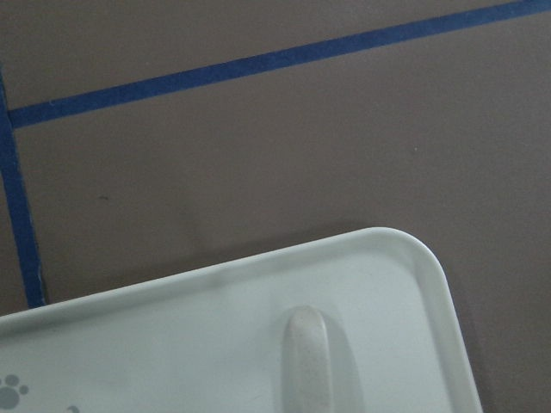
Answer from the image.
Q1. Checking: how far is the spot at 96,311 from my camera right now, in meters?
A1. The depth is 0.188 meters.

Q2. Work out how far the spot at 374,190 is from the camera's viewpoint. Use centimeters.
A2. It's roughly 21.3 centimeters from the lens.

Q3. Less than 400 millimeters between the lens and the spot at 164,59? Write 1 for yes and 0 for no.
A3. 1

